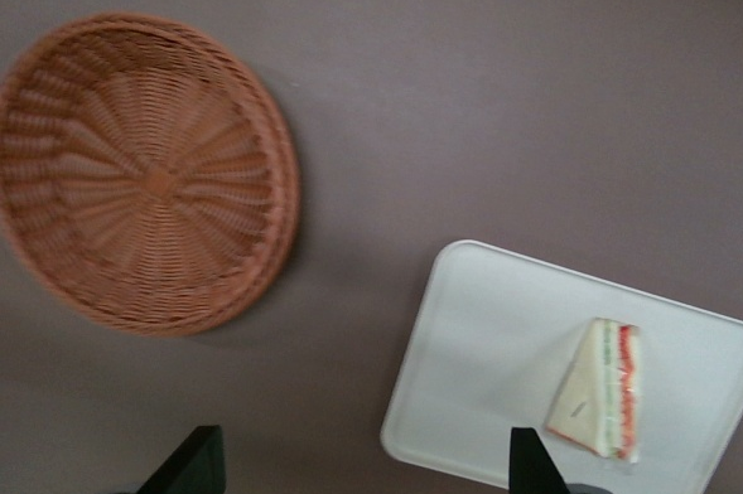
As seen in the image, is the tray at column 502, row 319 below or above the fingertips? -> Above
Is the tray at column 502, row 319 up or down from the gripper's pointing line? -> Down
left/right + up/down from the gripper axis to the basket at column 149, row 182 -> Left 247 mm, then up 91 mm
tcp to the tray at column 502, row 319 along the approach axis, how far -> 356 mm
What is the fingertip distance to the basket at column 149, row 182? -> 439 mm
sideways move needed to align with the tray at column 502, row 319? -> Right 116 mm
